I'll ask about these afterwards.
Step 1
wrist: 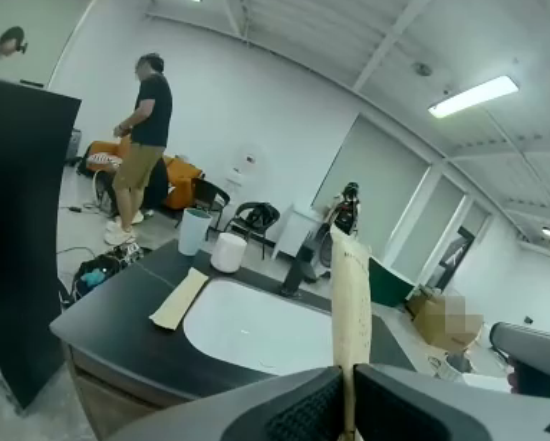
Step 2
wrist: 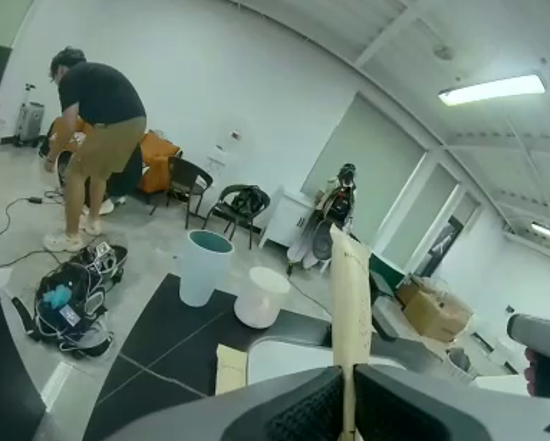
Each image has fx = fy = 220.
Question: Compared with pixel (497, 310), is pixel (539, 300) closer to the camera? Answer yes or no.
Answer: yes

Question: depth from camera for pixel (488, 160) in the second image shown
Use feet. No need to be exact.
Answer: 8

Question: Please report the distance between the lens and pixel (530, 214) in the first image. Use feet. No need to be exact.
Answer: 7

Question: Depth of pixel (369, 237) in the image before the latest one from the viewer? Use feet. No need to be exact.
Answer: 11

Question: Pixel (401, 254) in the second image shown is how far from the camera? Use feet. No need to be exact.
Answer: 12

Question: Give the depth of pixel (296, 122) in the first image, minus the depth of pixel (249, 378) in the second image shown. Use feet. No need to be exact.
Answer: 10

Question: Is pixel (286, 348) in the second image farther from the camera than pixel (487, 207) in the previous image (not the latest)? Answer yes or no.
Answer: no

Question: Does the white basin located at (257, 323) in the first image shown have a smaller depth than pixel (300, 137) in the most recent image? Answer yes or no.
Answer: yes

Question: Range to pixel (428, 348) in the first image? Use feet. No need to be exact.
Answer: 7

